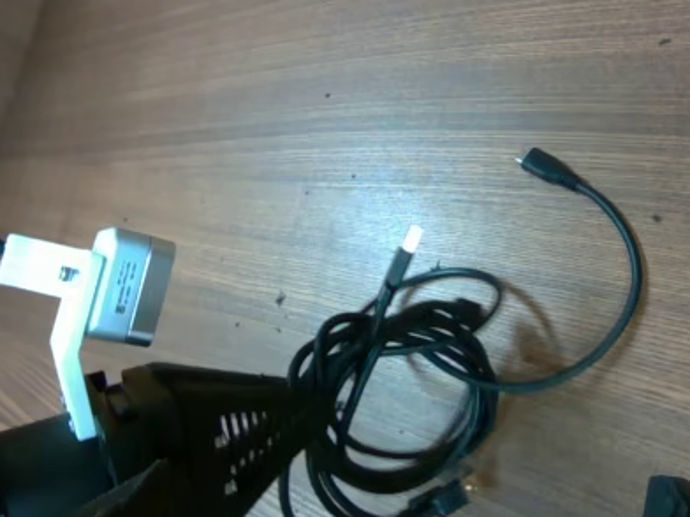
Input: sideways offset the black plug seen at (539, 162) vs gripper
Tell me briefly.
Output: From here, 7.7 cm right.
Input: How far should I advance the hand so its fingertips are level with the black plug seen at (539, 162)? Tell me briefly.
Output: Approx. 29.3 cm.
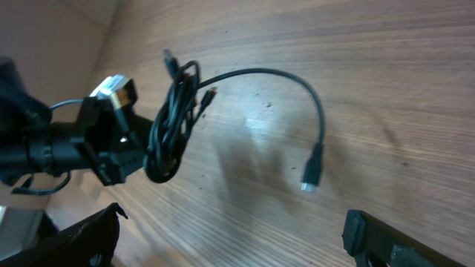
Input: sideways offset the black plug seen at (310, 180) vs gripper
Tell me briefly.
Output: From here, 9.5 cm right.
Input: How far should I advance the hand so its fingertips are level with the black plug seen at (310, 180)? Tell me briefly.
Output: Approx. 18.3 cm.
